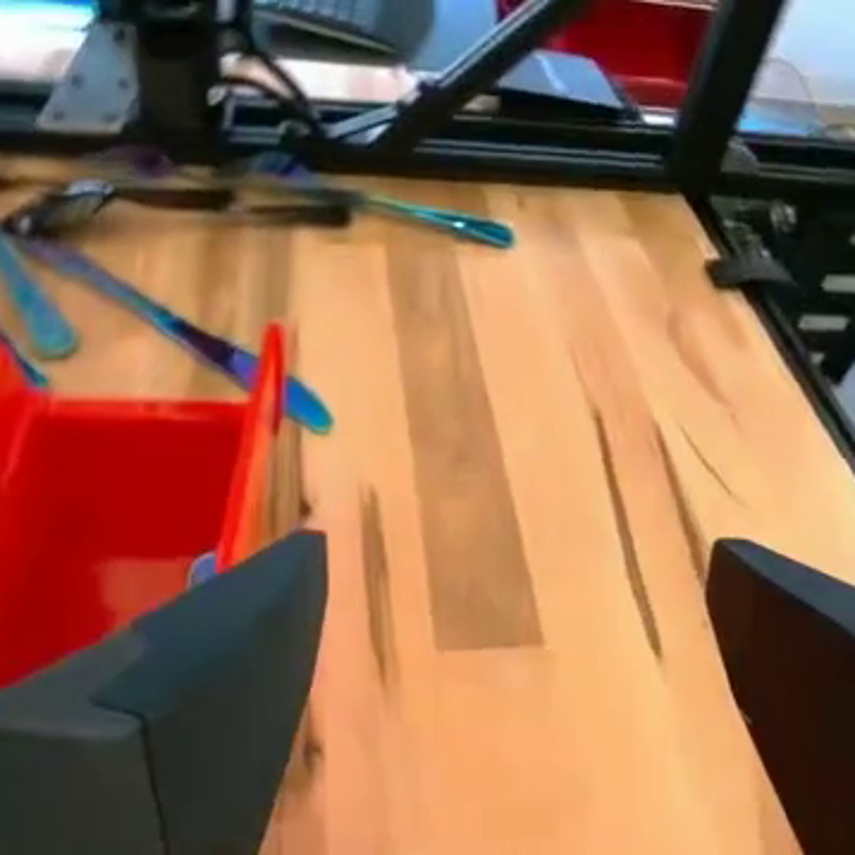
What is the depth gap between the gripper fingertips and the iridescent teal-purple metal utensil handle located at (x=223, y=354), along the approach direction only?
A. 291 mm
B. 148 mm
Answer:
A.
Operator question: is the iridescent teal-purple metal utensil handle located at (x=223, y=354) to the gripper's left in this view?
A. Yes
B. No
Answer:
A.
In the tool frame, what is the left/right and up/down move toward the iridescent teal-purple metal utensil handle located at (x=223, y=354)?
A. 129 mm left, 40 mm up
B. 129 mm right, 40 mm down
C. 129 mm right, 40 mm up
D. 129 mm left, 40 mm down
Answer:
D.
